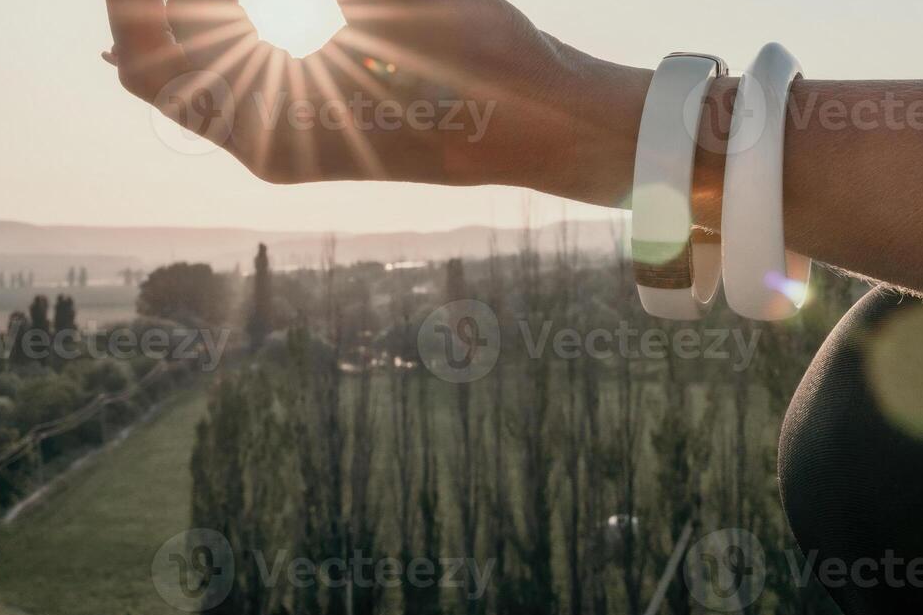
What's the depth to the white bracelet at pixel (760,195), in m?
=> Approximately 0.407 meters.
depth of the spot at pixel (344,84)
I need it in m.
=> Roughly 0.462 meters.
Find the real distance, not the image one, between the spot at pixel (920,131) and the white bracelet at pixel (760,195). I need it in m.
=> Around 0.048 meters.
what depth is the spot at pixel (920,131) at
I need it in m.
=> Approximately 0.405 meters.
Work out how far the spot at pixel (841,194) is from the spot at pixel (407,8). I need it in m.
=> Best guess: 0.151 meters.
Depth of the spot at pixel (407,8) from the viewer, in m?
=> Approximately 0.462 meters.
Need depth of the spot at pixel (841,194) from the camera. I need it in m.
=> 0.408 meters from the camera.
